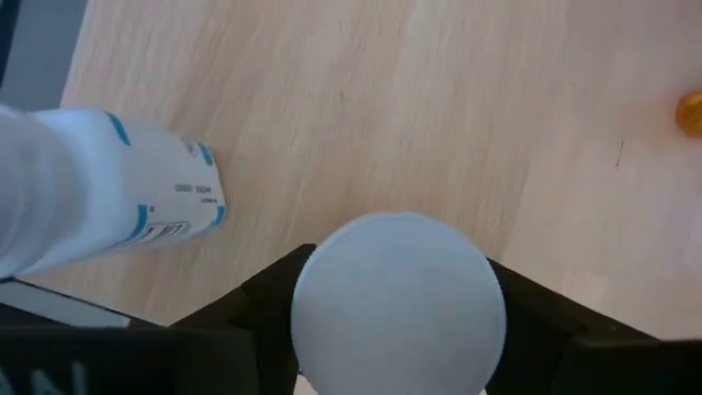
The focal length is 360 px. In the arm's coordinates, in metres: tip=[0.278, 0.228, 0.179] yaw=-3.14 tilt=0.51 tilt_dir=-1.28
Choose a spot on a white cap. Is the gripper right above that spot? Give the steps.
White cap: at (397, 302)
Where the gripper would land: (386, 262)
Gap right in the picture ≈ 0.005 m
Gap up in the picture ≈ -0.007 m
Picture right, in the arm's axes = (cos(yaw), sin(yaw)) = (cos(-3.14), sin(-3.14)) = (-1.000, -0.002)
Picture up, in the arm's axes = (-sin(yaw), cos(yaw)) = (0.002, -1.000)
Move = gap right × picture right + gap up × picture up = 0.005 × (-1.000, -0.002) + (-0.007) × (0.002, -1.000) = (-0.005, 0.007) m
Goal = tip + move = (0.278, 0.228) + (-0.005, 0.007) = (0.273, 0.235) m
Distance to move = √((-0.005)² + 0.007²) = 0.009 m
Lined up (within 0.02 m)? 0.009 < 0.02, so yes
